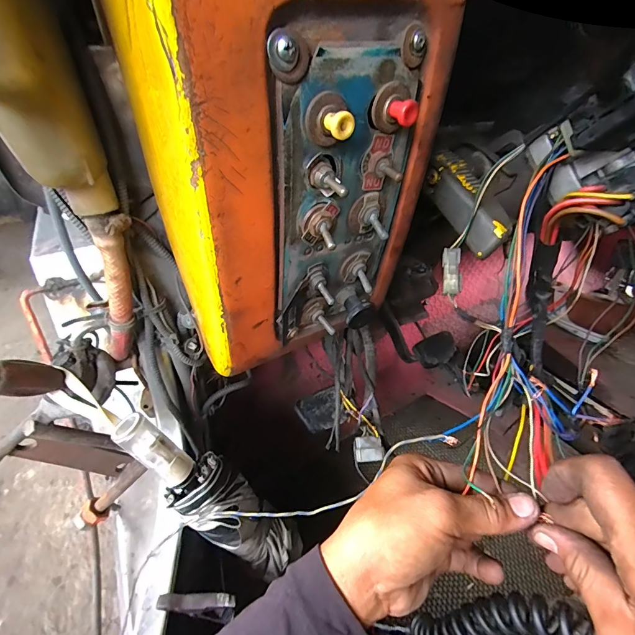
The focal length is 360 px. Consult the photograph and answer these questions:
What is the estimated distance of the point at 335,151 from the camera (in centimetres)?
20.5

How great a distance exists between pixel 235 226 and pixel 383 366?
69.1 cm

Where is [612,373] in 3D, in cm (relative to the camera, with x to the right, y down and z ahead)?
(69.3, 13.2, 84.6)

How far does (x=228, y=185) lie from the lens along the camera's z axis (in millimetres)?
183

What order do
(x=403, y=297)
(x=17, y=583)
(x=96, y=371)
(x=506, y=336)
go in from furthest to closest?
(x=17, y=583) → (x=403, y=297) → (x=96, y=371) → (x=506, y=336)

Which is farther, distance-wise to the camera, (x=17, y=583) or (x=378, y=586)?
(x=17, y=583)

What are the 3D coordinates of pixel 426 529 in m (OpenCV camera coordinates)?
(0.064, 0.123, 0.210)

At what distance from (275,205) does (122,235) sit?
14.7 centimetres

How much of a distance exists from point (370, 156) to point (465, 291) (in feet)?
2.796

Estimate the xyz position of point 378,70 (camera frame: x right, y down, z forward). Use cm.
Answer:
(3.2, -13.0, 19.0)

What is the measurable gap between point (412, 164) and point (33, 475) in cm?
167.8

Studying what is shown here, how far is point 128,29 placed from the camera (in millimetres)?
229

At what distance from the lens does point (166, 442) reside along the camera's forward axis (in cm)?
35.4

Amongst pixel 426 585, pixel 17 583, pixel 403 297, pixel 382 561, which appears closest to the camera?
pixel 382 561

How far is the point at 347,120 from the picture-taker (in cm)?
17.9

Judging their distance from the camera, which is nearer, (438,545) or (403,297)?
(438,545)

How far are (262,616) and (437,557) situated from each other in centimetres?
10.8

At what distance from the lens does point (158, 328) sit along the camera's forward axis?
0.353 metres

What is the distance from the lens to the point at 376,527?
218 mm

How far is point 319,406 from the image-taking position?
0.550 meters

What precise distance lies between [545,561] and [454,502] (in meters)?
0.083

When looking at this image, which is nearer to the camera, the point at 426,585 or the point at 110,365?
the point at 426,585

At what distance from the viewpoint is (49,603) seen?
3.258 feet
